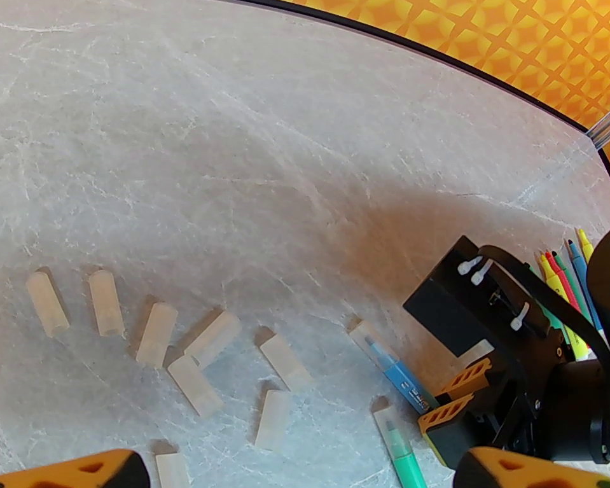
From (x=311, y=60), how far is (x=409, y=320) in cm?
27.8

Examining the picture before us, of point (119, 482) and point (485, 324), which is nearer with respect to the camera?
point (119, 482)

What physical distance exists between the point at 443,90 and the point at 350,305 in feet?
1.114

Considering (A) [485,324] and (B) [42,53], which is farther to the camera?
(B) [42,53]

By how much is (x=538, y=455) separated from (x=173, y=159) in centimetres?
30.4

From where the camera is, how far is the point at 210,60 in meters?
0.360

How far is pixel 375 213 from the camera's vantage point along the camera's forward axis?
345 millimetres

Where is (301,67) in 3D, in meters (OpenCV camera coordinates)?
(-0.003, -0.177, 0.403)

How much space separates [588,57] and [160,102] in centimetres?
68.9

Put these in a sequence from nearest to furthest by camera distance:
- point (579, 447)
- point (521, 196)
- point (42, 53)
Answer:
point (579, 447)
point (42, 53)
point (521, 196)

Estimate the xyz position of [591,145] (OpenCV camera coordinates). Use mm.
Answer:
(563, -198, 674)

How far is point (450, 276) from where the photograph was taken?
0.191m

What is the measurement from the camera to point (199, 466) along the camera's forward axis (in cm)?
20.9

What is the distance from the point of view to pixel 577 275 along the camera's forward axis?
432 mm

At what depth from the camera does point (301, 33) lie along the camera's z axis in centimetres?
43.6

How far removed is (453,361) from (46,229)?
0.306 metres

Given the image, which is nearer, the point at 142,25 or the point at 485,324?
the point at 485,324

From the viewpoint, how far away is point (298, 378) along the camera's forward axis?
0.255m

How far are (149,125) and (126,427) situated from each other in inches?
8.52

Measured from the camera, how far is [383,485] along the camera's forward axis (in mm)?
242

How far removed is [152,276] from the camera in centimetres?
25.1

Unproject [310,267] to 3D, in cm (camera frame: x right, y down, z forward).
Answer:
(0.4, 1.6, 29.7)

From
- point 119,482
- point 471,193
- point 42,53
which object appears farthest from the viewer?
point 471,193
